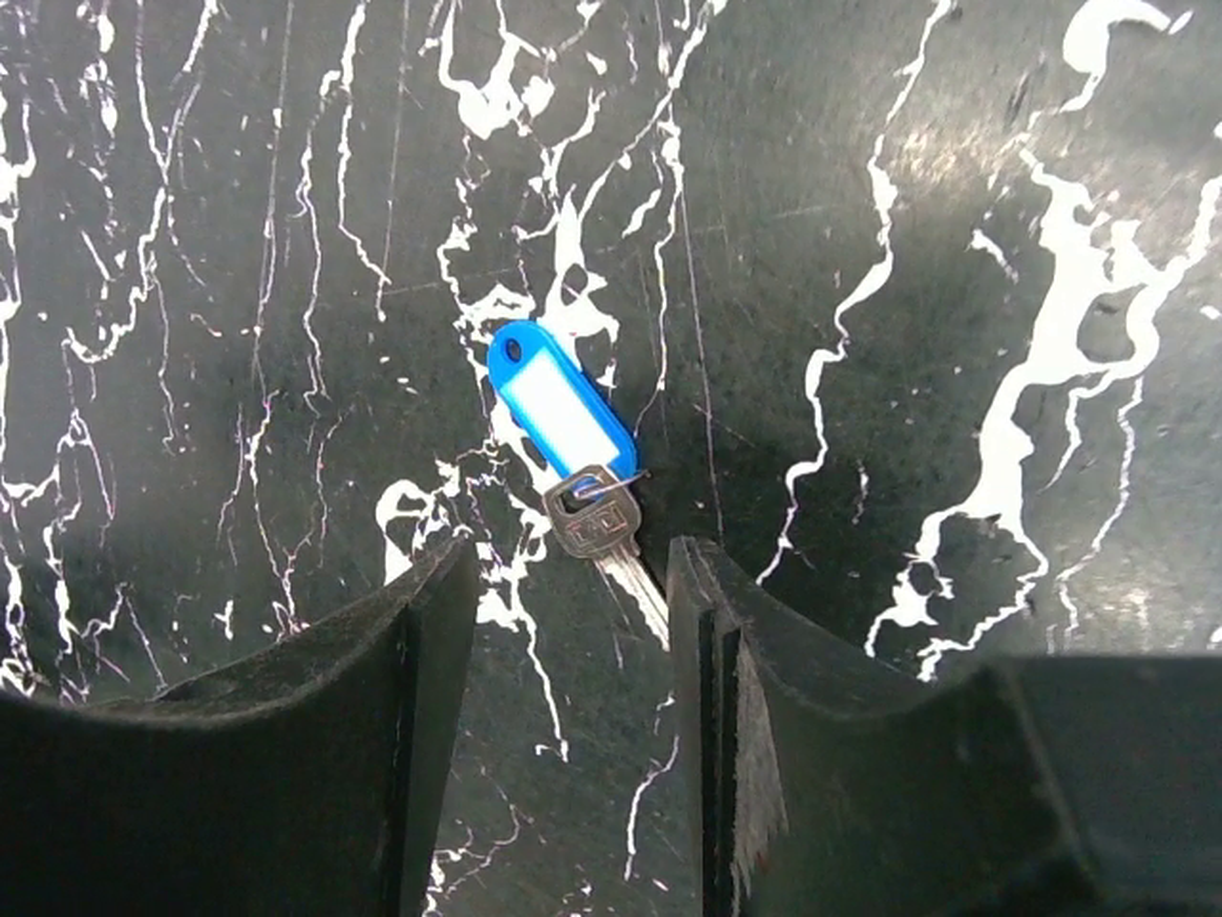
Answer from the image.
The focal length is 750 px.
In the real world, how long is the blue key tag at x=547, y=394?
41 mm end to end.
